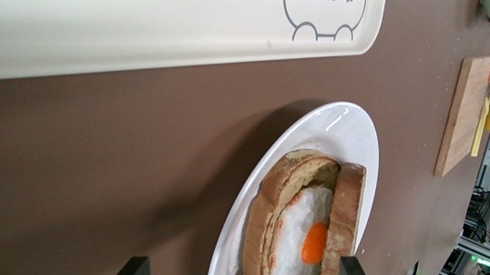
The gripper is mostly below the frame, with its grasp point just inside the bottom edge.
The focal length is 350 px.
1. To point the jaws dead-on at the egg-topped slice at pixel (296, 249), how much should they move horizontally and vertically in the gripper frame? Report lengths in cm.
3.2 centimetres to the right; 3.1 centimetres down
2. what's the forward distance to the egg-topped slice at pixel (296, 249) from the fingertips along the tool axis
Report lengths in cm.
9.3 centimetres
